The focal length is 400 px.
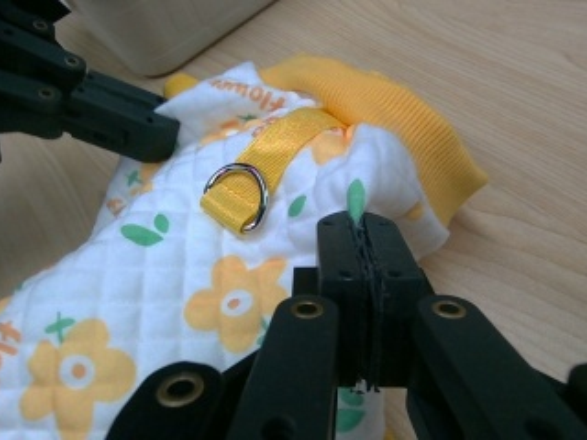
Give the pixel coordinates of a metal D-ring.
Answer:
(241, 195)

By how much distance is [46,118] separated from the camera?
15.4cm

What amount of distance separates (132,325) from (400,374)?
59 mm

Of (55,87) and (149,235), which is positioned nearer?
(149,235)

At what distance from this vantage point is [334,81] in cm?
15.4

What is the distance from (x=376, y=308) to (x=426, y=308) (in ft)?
0.035

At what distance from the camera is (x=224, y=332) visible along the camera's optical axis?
90 mm

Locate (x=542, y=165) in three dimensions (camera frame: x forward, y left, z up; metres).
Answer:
(0.172, -0.112, 0.024)

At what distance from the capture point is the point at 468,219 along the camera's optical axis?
0.556 feet

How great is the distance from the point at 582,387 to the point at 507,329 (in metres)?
0.099

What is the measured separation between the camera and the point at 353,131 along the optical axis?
0.125 m

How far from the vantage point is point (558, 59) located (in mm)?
202

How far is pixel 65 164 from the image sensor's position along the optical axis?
28.1 cm

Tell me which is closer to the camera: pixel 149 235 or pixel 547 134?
pixel 149 235

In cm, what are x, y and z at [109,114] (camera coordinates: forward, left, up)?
(15.8, 7.1, 4.1)

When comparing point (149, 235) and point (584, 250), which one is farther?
point (584, 250)

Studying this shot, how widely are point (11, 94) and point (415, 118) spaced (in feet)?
0.463

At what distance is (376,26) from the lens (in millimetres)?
264
